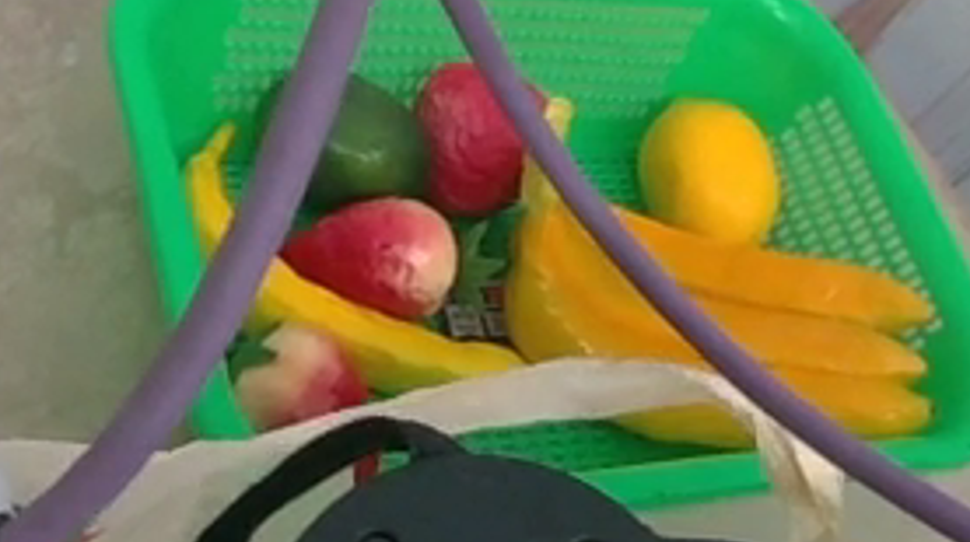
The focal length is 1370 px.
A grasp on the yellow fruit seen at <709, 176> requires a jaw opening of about 6.6 cm.
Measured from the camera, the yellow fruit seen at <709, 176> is 64.9 cm away.
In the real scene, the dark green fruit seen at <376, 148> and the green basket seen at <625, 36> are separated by 16.5 cm, point to point.
